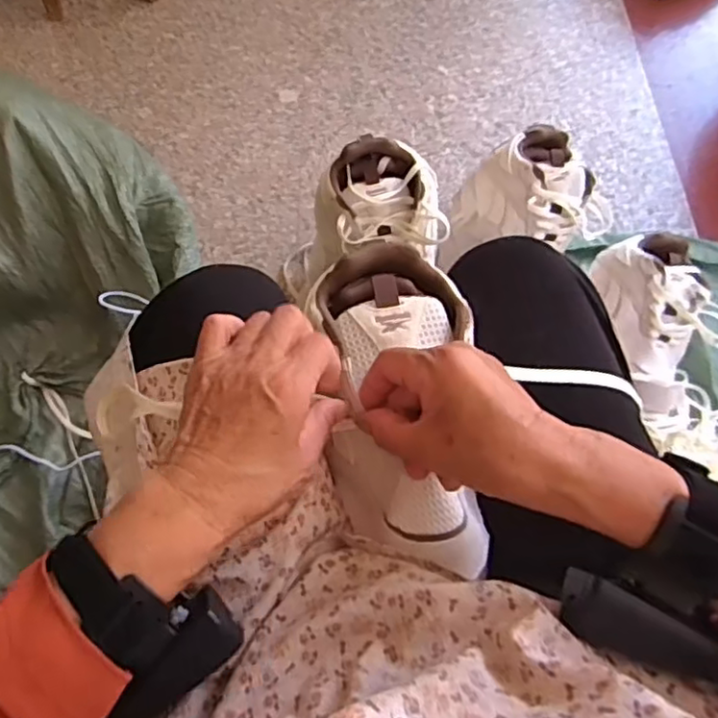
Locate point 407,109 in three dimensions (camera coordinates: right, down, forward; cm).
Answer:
(8.2, -43.7, 104.3)

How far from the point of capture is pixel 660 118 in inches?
44.16

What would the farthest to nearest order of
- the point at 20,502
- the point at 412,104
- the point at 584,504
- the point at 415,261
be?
the point at 412,104
the point at 20,502
the point at 415,261
the point at 584,504

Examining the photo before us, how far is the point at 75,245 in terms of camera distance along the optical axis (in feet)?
2.55

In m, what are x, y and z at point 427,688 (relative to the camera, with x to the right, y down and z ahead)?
(0.024, 0.133, 0.296)

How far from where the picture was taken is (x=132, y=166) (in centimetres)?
78.7

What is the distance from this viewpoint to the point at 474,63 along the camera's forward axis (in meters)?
1.10

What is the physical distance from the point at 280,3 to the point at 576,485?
109.8 cm

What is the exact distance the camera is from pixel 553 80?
3.645 ft

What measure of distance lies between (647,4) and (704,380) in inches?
31.90

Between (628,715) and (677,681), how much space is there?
3.60 inches

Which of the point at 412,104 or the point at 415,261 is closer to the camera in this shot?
the point at 415,261

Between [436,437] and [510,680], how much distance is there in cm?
10.8

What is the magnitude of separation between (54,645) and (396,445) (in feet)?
0.65

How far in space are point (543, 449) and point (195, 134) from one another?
0.84 m

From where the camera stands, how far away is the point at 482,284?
494 mm

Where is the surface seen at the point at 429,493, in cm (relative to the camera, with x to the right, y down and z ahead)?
(3.9, 7.9, 42.0)

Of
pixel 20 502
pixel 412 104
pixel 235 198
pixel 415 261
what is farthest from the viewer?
pixel 412 104

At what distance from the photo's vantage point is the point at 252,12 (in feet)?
3.54

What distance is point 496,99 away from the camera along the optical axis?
3.544 feet

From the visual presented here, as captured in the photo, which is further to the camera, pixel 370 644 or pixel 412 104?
pixel 412 104

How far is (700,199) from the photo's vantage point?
1.17m

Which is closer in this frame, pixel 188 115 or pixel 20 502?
pixel 20 502
